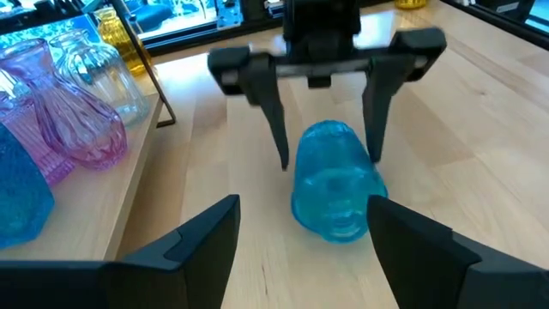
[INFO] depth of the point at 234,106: 15.1 inches
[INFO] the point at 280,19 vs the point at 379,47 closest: the point at 379,47
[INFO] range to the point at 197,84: 17.6 inches
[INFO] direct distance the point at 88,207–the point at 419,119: 13.1 inches
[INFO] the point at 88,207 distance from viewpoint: 9.1 inches
